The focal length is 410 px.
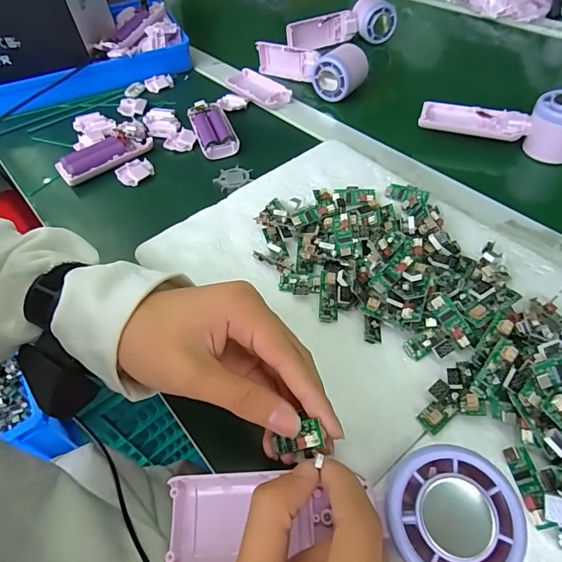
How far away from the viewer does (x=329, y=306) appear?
30.6cm

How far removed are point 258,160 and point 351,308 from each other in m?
0.23

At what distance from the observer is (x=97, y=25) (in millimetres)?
588

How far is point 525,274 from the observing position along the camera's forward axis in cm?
31.8

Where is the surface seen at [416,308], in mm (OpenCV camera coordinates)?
(93, 19, 281)

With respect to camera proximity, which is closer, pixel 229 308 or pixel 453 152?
pixel 229 308

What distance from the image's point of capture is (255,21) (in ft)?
3.24

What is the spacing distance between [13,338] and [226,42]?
3.462 feet

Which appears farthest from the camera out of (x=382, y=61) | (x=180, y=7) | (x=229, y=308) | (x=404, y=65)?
(x=180, y=7)

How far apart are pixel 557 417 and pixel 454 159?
1.097 feet

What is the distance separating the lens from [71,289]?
246 millimetres

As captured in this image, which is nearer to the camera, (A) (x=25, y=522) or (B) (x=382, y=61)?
(A) (x=25, y=522)

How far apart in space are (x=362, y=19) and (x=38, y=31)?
0.45m

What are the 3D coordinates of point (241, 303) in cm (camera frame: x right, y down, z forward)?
(-2.2, 1.2, 22.9)

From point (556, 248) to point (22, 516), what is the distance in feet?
1.47

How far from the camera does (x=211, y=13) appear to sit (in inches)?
40.03

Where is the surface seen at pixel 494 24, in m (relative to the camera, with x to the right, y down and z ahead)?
(0.344, -0.412, 0.644)

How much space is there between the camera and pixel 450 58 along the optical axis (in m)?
0.79

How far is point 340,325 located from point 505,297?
0.370ft

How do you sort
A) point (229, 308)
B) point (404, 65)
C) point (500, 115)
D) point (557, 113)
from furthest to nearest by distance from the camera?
point (404, 65), point (500, 115), point (557, 113), point (229, 308)

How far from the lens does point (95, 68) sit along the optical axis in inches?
22.05

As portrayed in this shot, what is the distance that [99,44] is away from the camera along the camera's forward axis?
56.3cm

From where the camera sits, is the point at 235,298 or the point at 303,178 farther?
the point at 303,178
